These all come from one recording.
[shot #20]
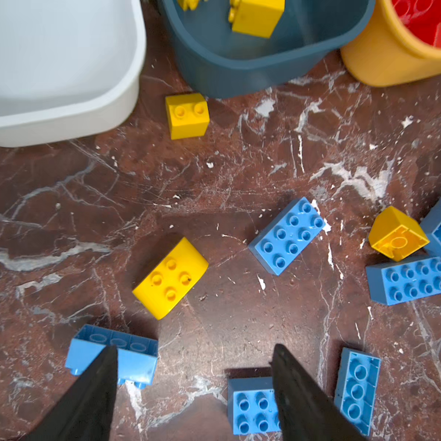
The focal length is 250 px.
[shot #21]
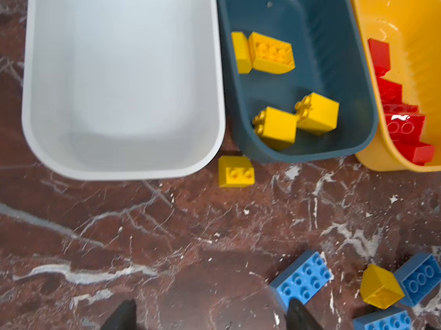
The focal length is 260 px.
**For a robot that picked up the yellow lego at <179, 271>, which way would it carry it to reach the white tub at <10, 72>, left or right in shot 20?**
Left.

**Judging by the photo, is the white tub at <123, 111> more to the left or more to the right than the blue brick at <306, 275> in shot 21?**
Left.

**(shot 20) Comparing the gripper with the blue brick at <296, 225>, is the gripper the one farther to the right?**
Nope.

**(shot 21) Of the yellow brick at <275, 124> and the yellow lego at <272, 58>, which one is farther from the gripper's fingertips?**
The yellow lego.

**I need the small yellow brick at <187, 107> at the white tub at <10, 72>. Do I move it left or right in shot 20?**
Left.

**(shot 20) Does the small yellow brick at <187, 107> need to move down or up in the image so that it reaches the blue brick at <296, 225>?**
Down.

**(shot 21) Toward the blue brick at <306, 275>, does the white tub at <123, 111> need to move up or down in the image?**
Down.

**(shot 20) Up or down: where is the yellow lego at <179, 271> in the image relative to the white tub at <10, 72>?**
Down.

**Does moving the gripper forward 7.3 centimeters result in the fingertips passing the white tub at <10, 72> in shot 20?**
Nope.

